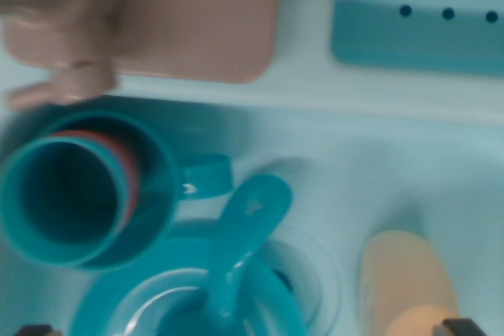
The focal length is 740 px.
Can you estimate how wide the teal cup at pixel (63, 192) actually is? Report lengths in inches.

2.4 in

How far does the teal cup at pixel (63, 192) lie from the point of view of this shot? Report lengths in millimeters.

276 mm

